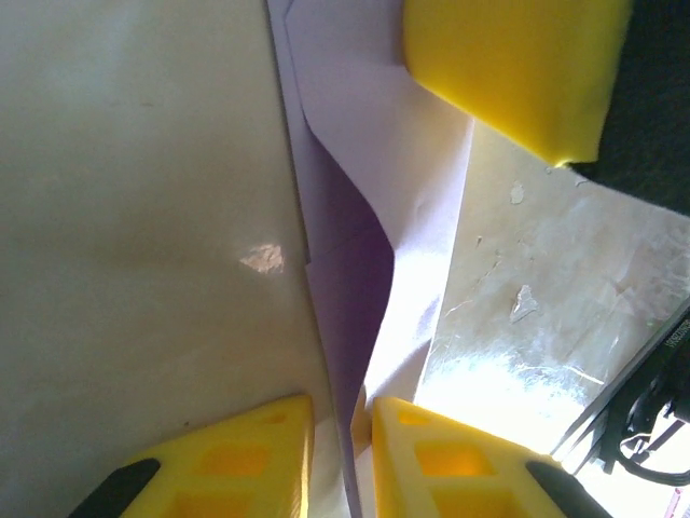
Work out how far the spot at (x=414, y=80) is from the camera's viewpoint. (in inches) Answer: The spot at (x=414, y=80) sits about 3.2 in away.
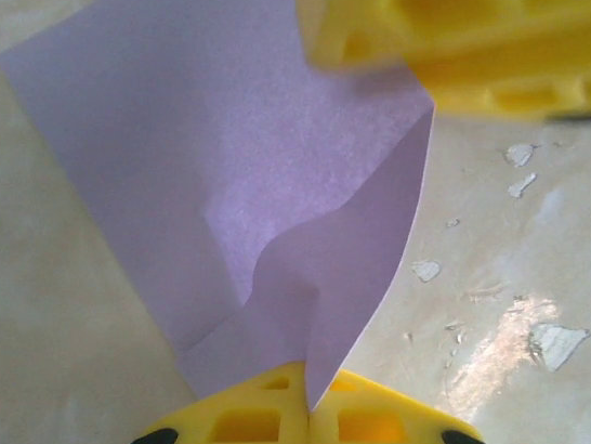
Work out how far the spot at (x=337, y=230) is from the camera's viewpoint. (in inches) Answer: The spot at (x=337, y=230) sits about 4.9 in away.
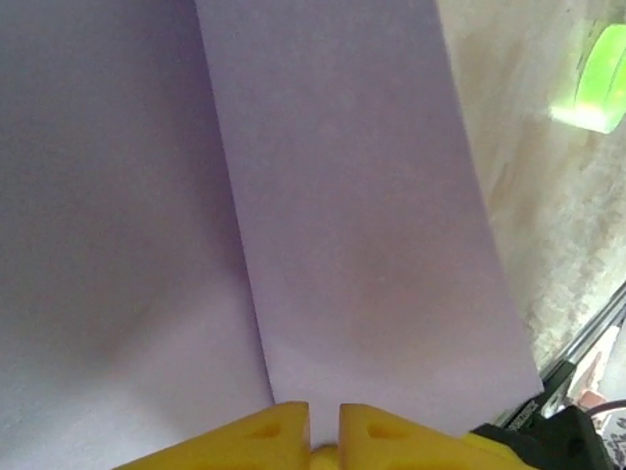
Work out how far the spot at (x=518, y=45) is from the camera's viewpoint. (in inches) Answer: The spot at (x=518, y=45) sits about 6.8 in away.
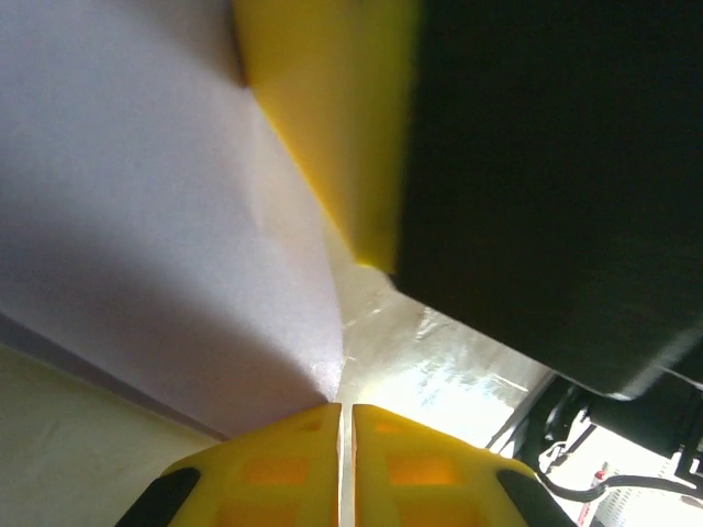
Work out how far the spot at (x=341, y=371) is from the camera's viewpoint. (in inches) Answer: The spot at (x=341, y=371) sits about 4.2 in away.
